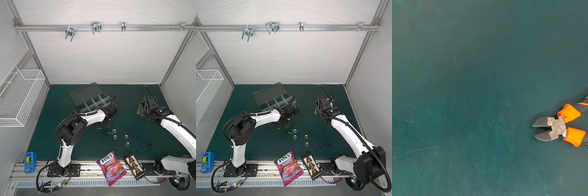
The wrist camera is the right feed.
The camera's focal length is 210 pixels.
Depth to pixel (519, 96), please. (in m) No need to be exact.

It's about 0.30 metres away.

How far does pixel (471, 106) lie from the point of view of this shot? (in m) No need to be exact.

0.29 metres, roughly.

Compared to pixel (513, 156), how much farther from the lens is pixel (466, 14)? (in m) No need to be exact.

It's 0.05 metres farther away.

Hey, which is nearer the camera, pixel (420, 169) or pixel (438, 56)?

Pixel (420, 169) is closer.

